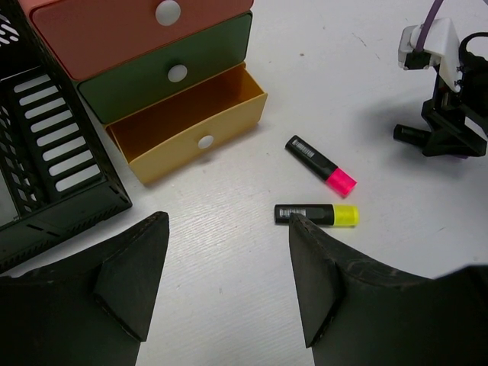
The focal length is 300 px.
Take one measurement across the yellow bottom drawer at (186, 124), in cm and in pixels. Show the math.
True size: about 19.6 cm
Edges: (124, 156), (260, 88)
Size in the image = sqrt((260 - 124)^2 + (156 - 88)^2) = 152 px
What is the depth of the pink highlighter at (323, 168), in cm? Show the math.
True size: about 10.3 cm
Edges: (290, 140), (350, 190)
Size in the image = sqrt((350 - 290)^2 + (190 - 140)^2) = 78 px
Depth = focal length * true size / size in the image = 300 * 10.3 / 78 = 39.6 cm
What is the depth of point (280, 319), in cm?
34.2
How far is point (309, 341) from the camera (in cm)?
10.3
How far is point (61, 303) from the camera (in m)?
0.061
